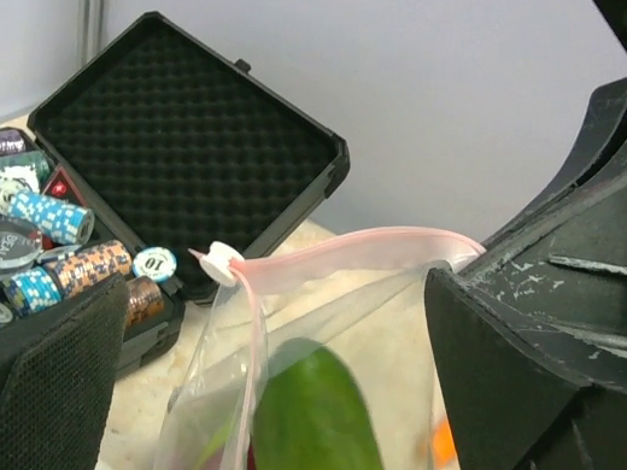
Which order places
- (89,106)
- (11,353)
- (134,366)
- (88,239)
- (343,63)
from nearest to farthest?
(11,353)
(134,366)
(88,239)
(89,106)
(343,63)

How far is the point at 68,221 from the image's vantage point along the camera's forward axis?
0.46m

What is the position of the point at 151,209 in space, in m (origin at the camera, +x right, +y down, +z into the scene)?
(-0.169, -0.027, 0.530)

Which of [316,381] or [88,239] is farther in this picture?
[88,239]

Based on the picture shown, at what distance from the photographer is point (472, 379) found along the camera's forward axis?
4.60 inches

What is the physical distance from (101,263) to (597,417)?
0.44 meters

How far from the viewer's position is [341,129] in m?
0.70

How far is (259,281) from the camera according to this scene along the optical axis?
17.9cm

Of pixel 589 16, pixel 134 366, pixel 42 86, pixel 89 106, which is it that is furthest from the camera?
pixel 42 86

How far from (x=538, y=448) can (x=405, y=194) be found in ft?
2.09

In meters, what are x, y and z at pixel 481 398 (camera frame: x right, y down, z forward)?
(0.034, 0.034, 0.111)

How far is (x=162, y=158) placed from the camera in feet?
1.82

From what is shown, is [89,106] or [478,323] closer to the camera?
[478,323]

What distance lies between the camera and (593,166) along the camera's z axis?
18.9 cm

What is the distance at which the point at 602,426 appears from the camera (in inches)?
2.83

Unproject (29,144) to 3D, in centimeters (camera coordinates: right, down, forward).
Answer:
(-32.0, -10.2, 56.0)

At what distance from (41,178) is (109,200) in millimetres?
72

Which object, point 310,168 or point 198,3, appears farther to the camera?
point 198,3

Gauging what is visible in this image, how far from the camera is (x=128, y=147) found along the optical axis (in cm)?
56.4

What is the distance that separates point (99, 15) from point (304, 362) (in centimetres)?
74.7

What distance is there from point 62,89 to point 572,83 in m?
0.58

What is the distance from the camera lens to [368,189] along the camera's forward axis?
0.73 metres

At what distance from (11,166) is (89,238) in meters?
0.11
